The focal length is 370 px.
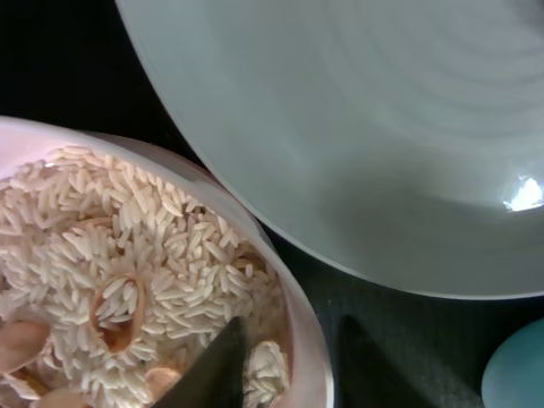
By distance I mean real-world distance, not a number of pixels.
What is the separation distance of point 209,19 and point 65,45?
0.039m

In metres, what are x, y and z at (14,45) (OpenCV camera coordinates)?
(-0.065, -0.040, 0.096)

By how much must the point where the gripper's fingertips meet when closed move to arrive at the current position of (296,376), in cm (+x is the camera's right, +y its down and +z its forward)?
(0.1, 1.1, 0.1)

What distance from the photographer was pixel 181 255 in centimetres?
9.4

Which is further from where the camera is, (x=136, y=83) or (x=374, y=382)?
(x=136, y=83)

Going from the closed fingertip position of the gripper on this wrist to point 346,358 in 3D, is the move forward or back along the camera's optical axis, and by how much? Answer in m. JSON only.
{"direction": "back", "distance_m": 0.018}

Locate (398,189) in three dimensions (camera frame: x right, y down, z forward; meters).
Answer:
(0.037, -0.004, 0.106)

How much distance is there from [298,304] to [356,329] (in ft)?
0.049

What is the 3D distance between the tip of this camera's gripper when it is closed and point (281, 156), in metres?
0.046

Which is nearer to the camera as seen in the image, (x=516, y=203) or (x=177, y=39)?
(x=177, y=39)

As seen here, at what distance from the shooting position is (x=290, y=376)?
0.096m

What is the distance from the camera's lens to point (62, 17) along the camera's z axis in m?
0.093

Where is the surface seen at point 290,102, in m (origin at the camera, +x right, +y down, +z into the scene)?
(0.005, -0.027, 0.097)

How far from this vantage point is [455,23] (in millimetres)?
90

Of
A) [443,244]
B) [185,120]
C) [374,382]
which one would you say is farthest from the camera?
[443,244]

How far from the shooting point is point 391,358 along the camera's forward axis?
13.1 centimetres

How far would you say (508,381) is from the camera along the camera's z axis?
0.116 m

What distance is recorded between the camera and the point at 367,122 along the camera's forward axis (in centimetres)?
9.9

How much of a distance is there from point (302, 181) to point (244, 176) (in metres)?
0.019

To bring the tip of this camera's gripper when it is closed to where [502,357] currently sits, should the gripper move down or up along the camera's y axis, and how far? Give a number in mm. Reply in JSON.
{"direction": "down", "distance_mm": 20}

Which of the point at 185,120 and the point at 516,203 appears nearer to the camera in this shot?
the point at 185,120

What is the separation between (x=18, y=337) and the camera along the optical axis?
0.323 ft

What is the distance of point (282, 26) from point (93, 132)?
0.058 m

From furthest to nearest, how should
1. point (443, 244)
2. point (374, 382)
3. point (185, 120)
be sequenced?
point (443, 244) > point (185, 120) > point (374, 382)

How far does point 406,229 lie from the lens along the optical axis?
10.7cm

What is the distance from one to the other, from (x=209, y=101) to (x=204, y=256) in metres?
0.038
